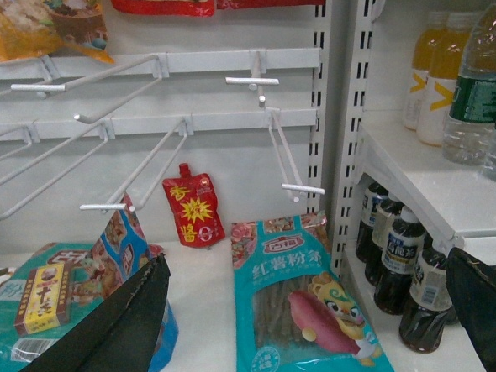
How far into the scene is the bottle seen at column 494, row 45, counting from the camera?

about 38.9 cm

In this wrist-cam shot, is the bottle seen at column 494, row 45 right of the fingers? Reply YES or NO.

YES

For a straight-on approach to the teal snack bag seen at column 305, row 335, what lateral and vertical repositioning does the gripper need first?

right: 3.6 cm / down: 32.8 cm

how far in front of the tool tip is the teal snack bag seen at column 305, row 335, along the approach

about 22.1 cm

